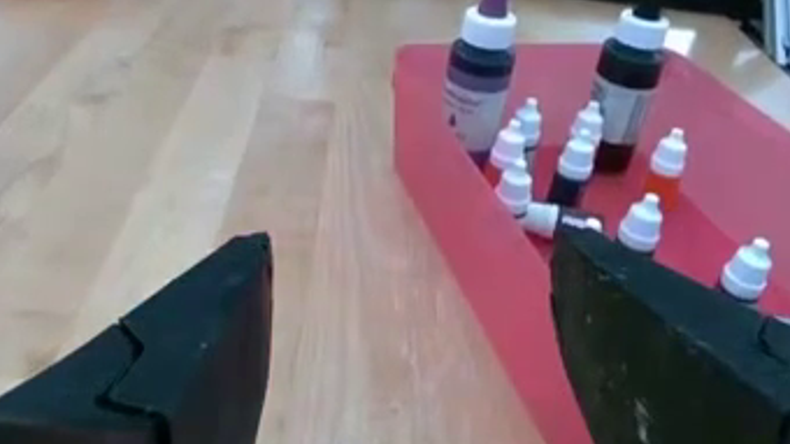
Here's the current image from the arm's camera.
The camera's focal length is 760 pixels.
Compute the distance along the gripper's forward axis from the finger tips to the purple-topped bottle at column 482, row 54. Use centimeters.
28.9 cm

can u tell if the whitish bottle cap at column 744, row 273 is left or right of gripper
right

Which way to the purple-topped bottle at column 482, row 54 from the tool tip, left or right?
right

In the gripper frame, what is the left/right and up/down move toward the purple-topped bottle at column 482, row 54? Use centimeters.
6.6 cm right / 5.0 cm down

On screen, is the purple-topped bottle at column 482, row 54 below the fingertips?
no

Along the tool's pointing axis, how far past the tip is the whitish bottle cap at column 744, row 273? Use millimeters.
160 mm

